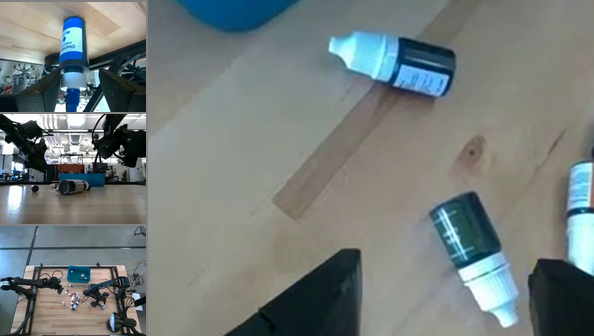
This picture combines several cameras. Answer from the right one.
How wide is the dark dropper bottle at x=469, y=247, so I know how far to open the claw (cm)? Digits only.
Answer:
1.7
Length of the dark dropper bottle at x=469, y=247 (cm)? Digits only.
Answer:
5.0
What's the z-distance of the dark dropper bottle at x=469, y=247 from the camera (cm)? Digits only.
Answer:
17.7
